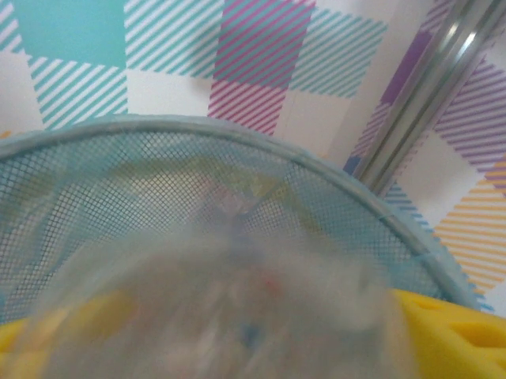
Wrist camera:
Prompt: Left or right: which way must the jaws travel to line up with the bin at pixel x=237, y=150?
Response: Left

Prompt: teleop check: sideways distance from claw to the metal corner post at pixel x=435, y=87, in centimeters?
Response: Right: 21.3cm

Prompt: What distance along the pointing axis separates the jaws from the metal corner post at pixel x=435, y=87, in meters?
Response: ~0.308m

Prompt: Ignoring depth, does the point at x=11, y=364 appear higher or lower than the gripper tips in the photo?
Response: Lower

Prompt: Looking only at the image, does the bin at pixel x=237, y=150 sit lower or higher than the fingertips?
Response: Higher

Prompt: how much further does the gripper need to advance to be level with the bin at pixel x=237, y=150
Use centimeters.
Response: ~13.2cm

